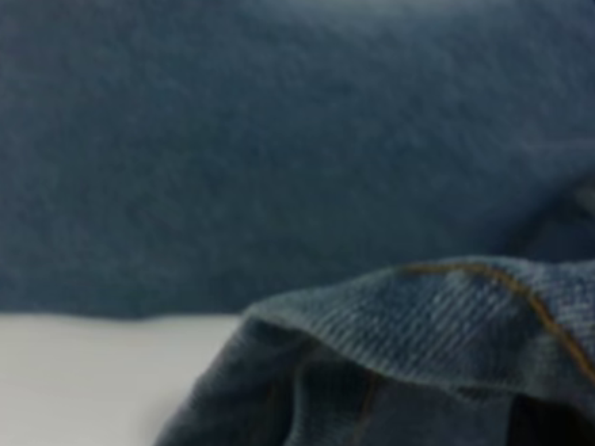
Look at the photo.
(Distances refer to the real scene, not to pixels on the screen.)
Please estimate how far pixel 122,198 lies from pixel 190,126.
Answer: ~3.7 cm
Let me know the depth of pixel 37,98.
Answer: ~30.7 cm
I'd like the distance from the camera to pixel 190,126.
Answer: ~30.8 cm
